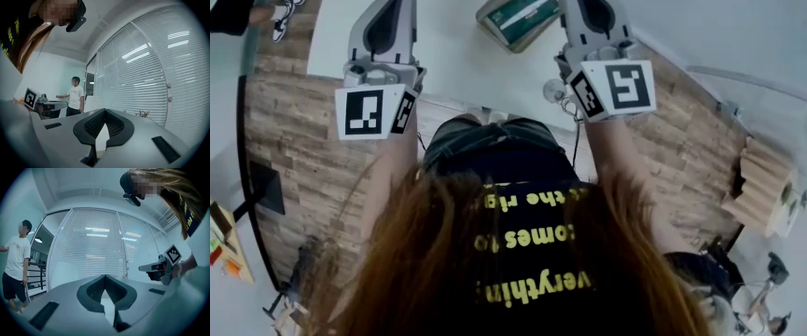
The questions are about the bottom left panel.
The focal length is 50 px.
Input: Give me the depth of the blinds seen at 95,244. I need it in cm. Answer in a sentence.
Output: In this image, the depth of the blinds seen at 95,244 is roughly 67.4 centimeters.
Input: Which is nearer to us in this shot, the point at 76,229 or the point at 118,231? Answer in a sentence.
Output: Between the point at 118,231 and the point at 76,229, the nearer to the camera turns out to be the point at 76,229.
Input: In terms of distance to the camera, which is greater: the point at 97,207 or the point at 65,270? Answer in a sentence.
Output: Out of the point at 97,207 and the point at 65,270, the one further from the camera is the point at 97,207.
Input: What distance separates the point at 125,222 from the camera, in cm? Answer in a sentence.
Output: The camera sees the point at 125,222 at a depth of 96.7 centimeters.
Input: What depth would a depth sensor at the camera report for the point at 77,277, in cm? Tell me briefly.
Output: The camera depth at the point at 77,277 is 32.4 centimeters.
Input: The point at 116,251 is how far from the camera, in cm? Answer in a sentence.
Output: From the look of it, the point at 116,251 is 69.2 centimeters from the camera.
